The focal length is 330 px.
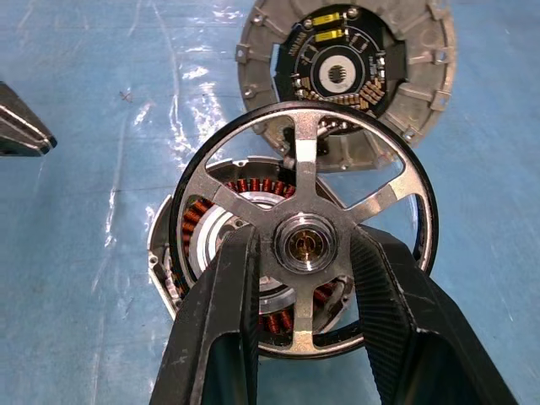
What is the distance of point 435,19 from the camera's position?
0.123m

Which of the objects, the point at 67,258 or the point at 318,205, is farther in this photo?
the point at 67,258

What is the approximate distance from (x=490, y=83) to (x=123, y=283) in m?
0.299

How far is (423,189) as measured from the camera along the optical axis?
0.093 meters

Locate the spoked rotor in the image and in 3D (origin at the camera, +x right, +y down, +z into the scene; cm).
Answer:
(303, 160), at (1.1, -1.2, 9.5)

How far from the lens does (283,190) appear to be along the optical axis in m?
0.167

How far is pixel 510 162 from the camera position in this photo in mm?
221

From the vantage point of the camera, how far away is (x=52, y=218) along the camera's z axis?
17.8 cm

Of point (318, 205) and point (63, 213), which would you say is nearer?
point (318, 205)

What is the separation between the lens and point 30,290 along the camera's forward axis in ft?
0.521

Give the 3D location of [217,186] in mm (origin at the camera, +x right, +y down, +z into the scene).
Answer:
(-14, -5, 99)

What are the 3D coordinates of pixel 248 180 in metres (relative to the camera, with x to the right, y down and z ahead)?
(-0.009, -0.012, 0.169)

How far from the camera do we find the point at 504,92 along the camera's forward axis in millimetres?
256

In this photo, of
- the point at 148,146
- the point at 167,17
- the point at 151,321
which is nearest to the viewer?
the point at 151,321

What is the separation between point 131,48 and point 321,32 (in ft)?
0.575

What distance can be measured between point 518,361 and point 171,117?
0.235m

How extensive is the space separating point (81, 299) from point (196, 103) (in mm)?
140

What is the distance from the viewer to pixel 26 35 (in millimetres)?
249
